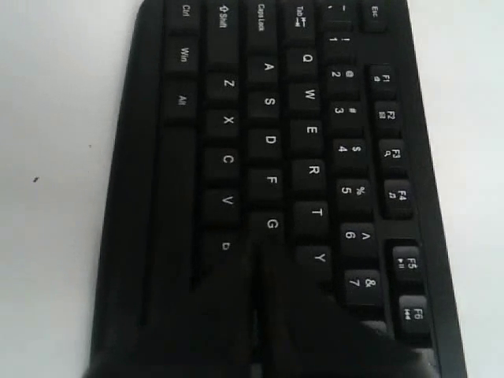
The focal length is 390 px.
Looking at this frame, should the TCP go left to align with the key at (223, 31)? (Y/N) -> Y
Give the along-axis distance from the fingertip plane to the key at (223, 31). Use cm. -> 10.0 cm
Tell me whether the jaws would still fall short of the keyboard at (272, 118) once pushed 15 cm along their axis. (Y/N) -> N
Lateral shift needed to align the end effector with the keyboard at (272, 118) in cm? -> Right 0.9 cm
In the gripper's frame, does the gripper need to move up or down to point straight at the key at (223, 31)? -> Up
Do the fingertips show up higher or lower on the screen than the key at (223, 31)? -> Lower
